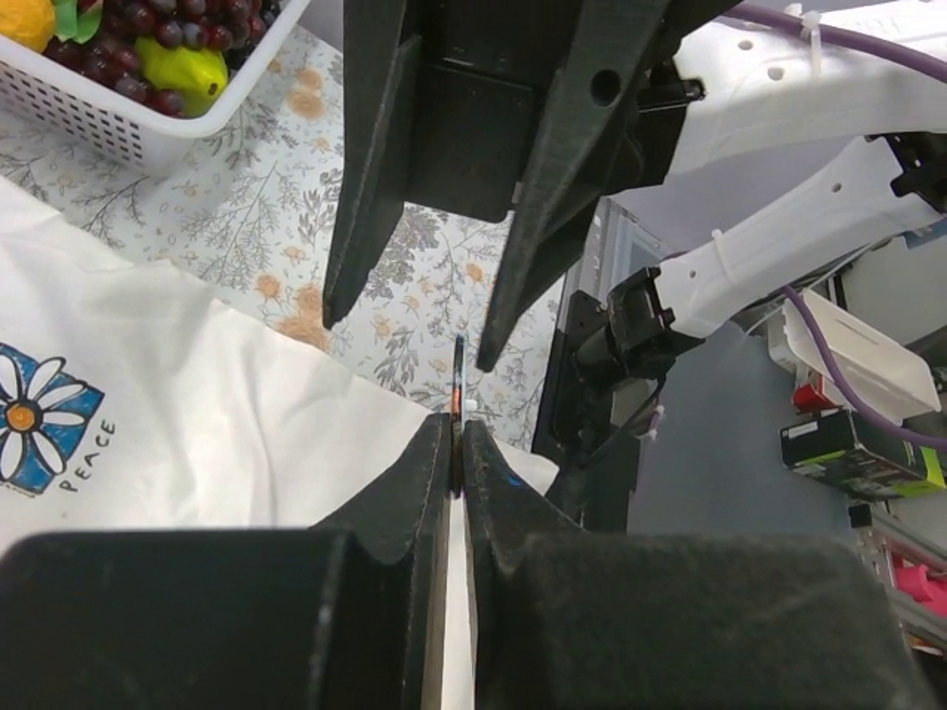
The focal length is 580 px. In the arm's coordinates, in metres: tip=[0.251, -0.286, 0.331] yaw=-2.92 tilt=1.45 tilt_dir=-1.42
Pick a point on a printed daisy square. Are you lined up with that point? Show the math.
Printed daisy square: at (48, 407)
Spot straight below the gripper: (239, 601)
Error right in the image ≈ -0.141 m
Error up in the image ≈ 0.105 m
Image right, in the arm's axes = (cos(yaw), sin(yaw)) = (cos(-2.92), sin(-2.92)) = (-0.976, -0.220)
Image up, in the arm's axes = (-sin(yaw), cos(yaw)) = (0.220, -0.976)
Move = error right · image right + error up · image up = -0.141 · (-0.976, -0.220) + 0.105 · (0.220, -0.976) = (0.161, -0.071) m
New position = tip + move = (0.251, -0.286) + (0.161, -0.071) = (0.412, -0.357) m
Distance to move = √(0.161² + (-0.071)²) = 0.176 m
Lined up (within 0.02 m)? 0.176 ≥ 0.02, so no
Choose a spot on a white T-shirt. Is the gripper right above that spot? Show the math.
White T-shirt: at (159, 410)
Spot straight below the gripper: (239, 601)
Error right in the image ≈ -0.078 m
Error up in the image ≈ 0.117 m
Image right, in the arm's axes = (cos(yaw), sin(yaw)) = (cos(-2.92), sin(-2.92)) = (-0.976, -0.220)
Image up, in the arm's axes = (-sin(yaw), cos(yaw)) = (0.220, -0.976)
Move = error right · image right + error up · image up = -0.078 · (-0.976, -0.220) + 0.117 · (0.220, -0.976) = (0.102, -0.097) m
New position = tip + move = (0.251, -0.286) + (0.102, -0.097) = (0.353, -0.383) m
Distance to move = √(0.102² + (-0.097)²) = 0.141 m
Lined up (within 0.02 m)? 0.141 ≥ 0.02, so no
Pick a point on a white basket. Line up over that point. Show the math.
White basket: at (40, 89)
Spot straight below the gripper: (239, 601)
Error right in the image ≈ -0.207 m
Error up in the image ≈ 0.304 m
Image right, in the arm's axes = (cos(yaw), sin(yaw)) = (cos(-2.92), sin(-2.92)) = (-0.976, -0.220)
Image up, in the arm's axes = (-sin(yaw), cos(yaw)) = (0.220, -0.976)
Move = error right · image right + error up · image up = -0.207 · (-0.976, -0.220) + 0.304 · (0.220, -0.976) = (0.269, -0.251) m
New position = tip + move = (0.251, -0.286) + (0.269, -0.251) = (0.520, -0.537) m
Distance to move = √(0.269² + (-0.251)²) = 0.368 m
Lined up already (within 0.02 m)? 0.368 ≥ 0.02, so no
